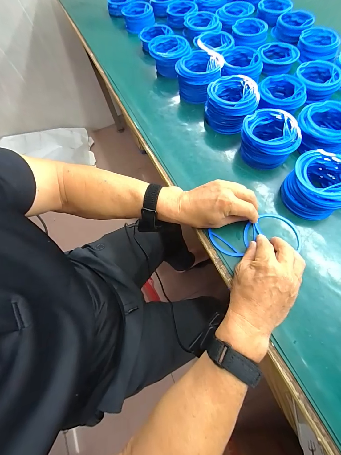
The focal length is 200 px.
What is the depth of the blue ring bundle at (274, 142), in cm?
39.7
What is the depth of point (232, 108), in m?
0.413
